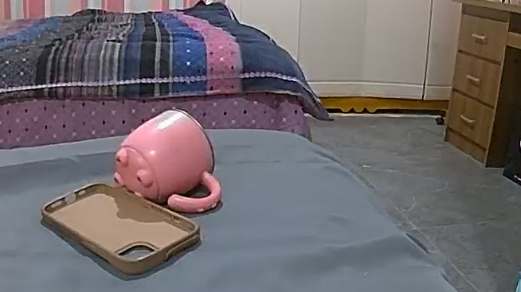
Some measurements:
Is the pink mug @ (164, 162) too wide for gripper fingers that max out at 2.4 inches? yes
Determine whether the tan phone case @ (120, 230) must move left or right to become horizontally centred in the image. right
So if the tan phone case @ (120, 230) were to go to where the pink mug @ (164, 162) is, what's that move in the camera's left/right, up/down and forward/back? right by 1.2 inches, then up by 2.3 inches, then forward by 1.2 inches
